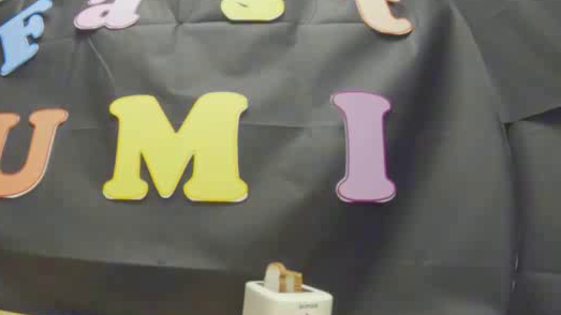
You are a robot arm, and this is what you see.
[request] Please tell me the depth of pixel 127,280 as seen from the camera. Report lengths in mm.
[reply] 686 millimetres.
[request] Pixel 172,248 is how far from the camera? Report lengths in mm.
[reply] 728 millimetres.
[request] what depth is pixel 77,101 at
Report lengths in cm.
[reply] 84.7 centimetres.
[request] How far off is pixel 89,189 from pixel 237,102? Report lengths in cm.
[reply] 45.0 centimetres.
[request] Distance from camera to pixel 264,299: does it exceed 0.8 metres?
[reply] No.
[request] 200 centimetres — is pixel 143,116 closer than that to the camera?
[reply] Yes.
